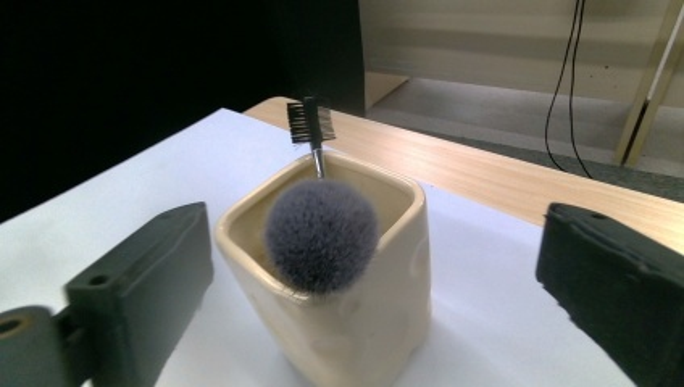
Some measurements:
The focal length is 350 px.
- Measure the straight-line distance from the spot at pixel (463, 74) to the spot at pixel (107, 60). Give it in millimetres. A rough figure will do. Answer in JSON.
- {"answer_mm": 1203}
- Which one is more distant from the lens: the spot at pixel (463, 74) or the spot at pixel (228, 255)? Answer in JSON.
- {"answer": "spot at pixel (463, 74)"}
- Please give distance of the spot at pixel (434, 239) from the spot at pixel (502, 262). Give it in millimetres. A rough figure will do. Answer in JSON.
- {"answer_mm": 50}
